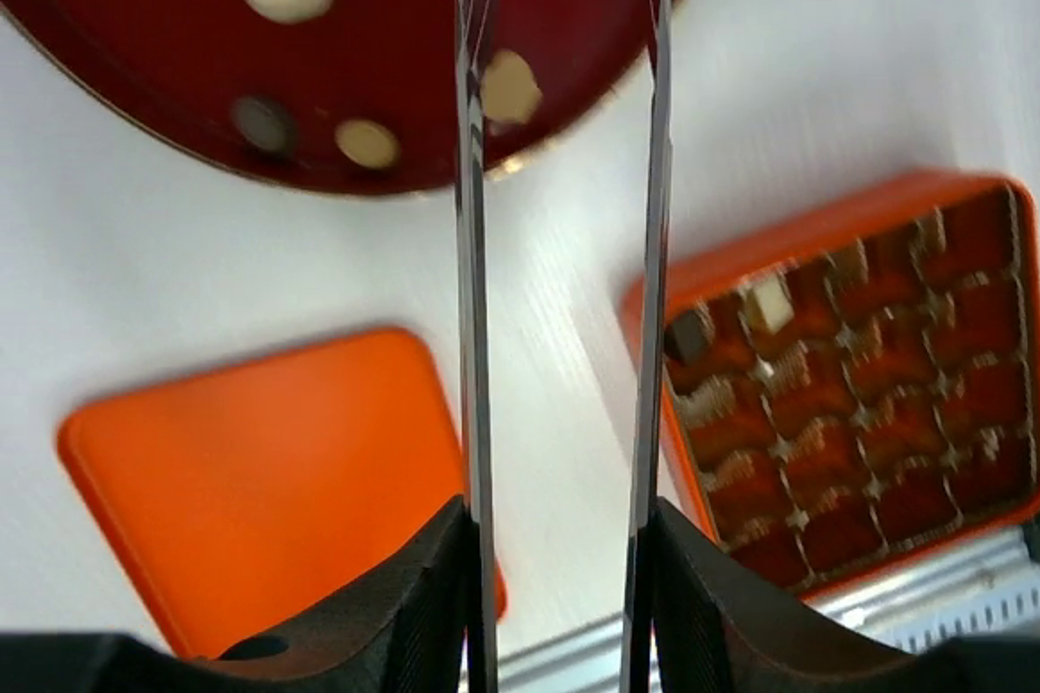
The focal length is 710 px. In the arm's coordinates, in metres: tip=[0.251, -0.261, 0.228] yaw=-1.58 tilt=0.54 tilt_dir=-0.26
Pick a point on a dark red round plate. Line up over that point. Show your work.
Dark red round plate: pixel (172, 61)
Going straight down, the gripper lands at: (499, 314)
Offset right in the picture: about -0.132 m
Offset up in the picture: about 0.110 m
Picture right, in the arm's axes = (cos(yaw), sin(yaw)) = (cos(-1.58), sin(-1.58)) = (-0.009, -1.000)
Picture up, in the arm's axes = (-sin(yaw), cos(yaw)) = (1.000, -0.009)
Move = offset right * picture right + offset up * picture up = -0.132 * (-0.009, -1.000) + 0.110 * (1.000, -0.009) = (0.111, 0.131) m
New position = tip + move = (0.251, -0.261) + (0.111, 0.131) = (0.362, -0.130) m
Distance to move = sqrt(0.111^2 + 0.131^2) = 0.172 m
Lined up to begin with (within 0.02 m)? 0.172 >= 0.02, so no
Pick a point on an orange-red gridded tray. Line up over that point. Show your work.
Orange-red gridded tray: pixel (856, 423)
Going straight down, the gripper lands at: (499, 314)
Offset right in the picture: about 0.172 m
Offset up in the picture: about -0.050 m
Picture right, in the arm's axes = (cos(yaw), sin(yaw)) = (cos(-1.58), sin(-1.58)) = (-0.009, -1.000)
Picture up, in the arm's axes = (-sin(yaw), cos(yaw)) = (1.000, -0.009)
Move = offset right * picture right + offset up * picture up = 0.172 * (-0.009, -1.000) + (-0.050) * (1.000, -0.009) = (-0.052, -0.172) m
New position = tip + move = (0.251, -0.261) + (-0.052, -0.172) = (0.199, -0.433) m
Distance to move = sqrt((-0.052)^2 + (-0.172)^2) = 0.180 m
Lined up to begin with (within 0.02 m)? 0.180 >= 0.02, so no
